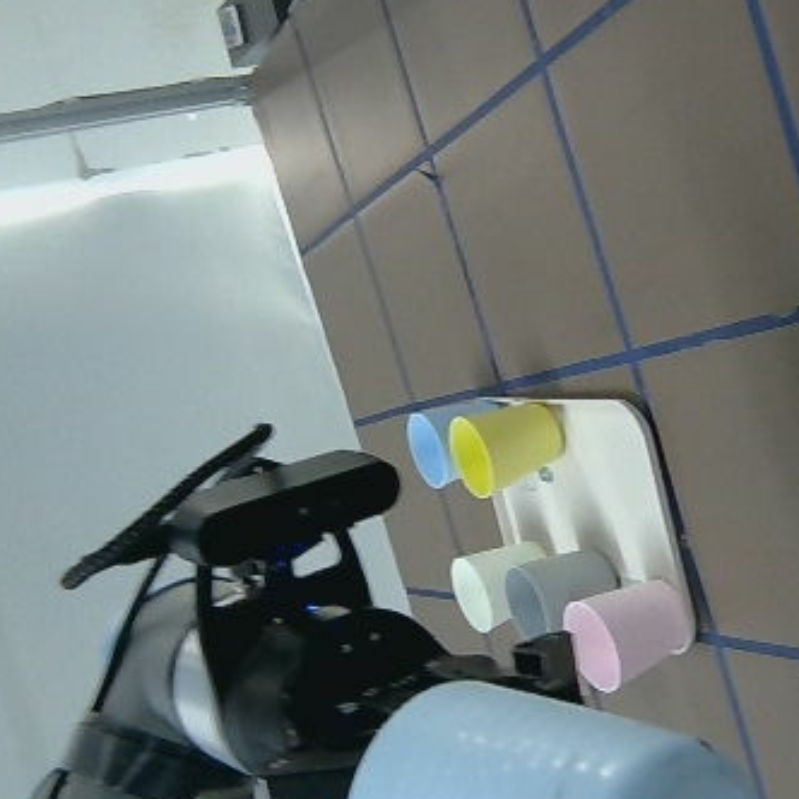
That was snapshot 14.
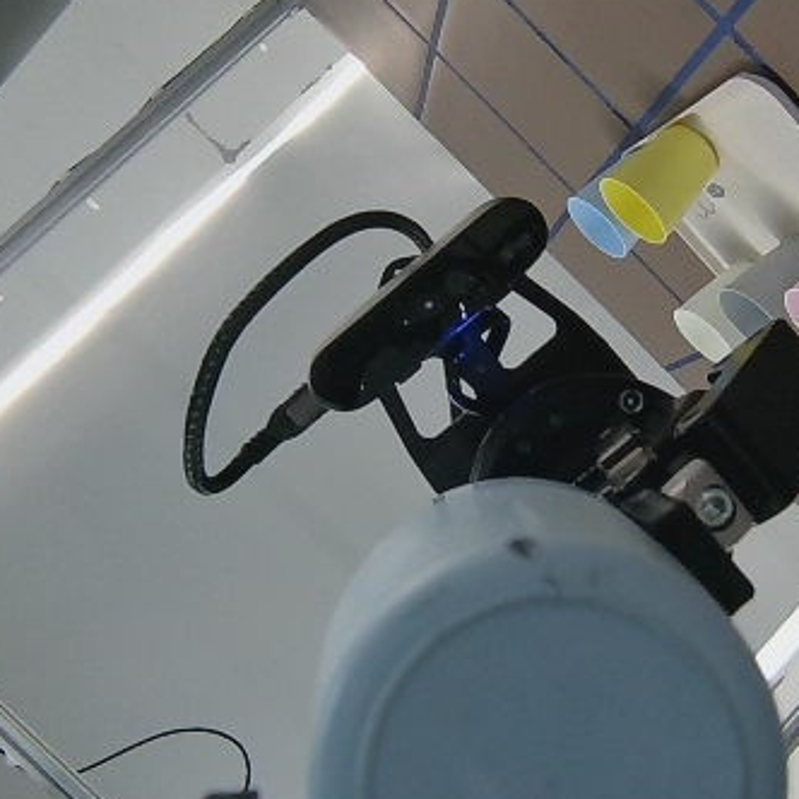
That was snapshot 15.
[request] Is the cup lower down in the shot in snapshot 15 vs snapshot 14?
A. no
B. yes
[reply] A
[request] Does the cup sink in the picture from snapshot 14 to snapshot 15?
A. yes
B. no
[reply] B
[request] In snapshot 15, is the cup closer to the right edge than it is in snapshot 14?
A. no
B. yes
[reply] B
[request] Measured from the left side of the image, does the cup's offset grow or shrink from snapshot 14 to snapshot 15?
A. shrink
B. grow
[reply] B
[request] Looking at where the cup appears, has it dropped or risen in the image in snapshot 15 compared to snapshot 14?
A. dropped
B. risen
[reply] B
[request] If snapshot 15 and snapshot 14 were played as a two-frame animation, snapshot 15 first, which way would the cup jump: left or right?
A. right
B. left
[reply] B
